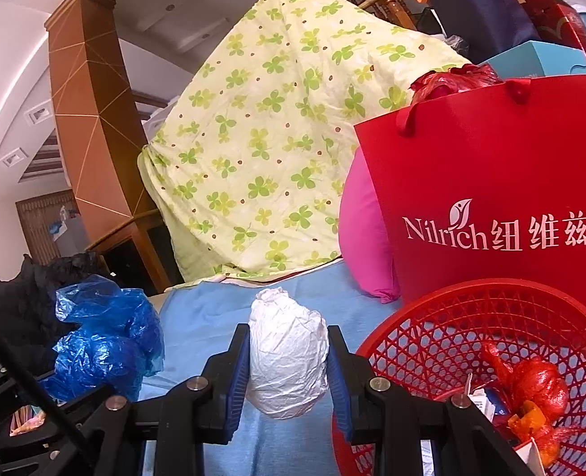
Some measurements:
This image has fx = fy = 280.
If I drew a straight line from the spot at pixel (x=451, y=239) to the spot at pixel (x=144, y=304), how long would it be, in meters?
Answer: ~0.321m
Length of the straight line joining the spot at pixel (x=341, y=346) and the spot at pixel (x=443, y=469), in meters?
Answer: ~0.062m
Which has more distance from the camera: the spot at pixel (x=341, y=346) or the spot at pixel (x=144, y=304)?
Answer: The spot at pixel (x=144, y=304)
Find the distance between the spot at pixel (x=79, y=292) and the spot at pixel (x=149, y=195). (in meters)
Answer: ~1.335m
How far into the scene is the spot at pixel (x=443, y=469), counting from the camera, in meters?
Answer: ~0.047m
